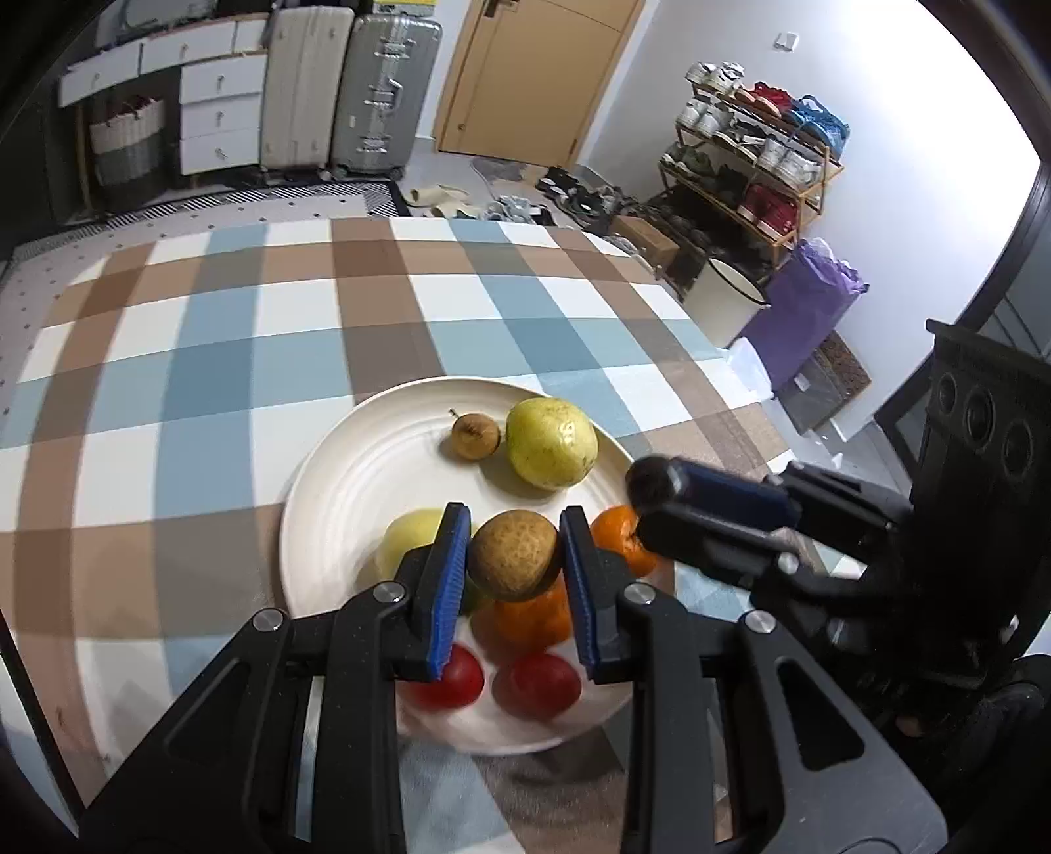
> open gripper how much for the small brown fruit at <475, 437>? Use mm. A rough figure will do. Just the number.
27
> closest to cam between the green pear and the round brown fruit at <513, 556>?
round brown fruit
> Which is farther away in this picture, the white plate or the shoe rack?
shoe rack
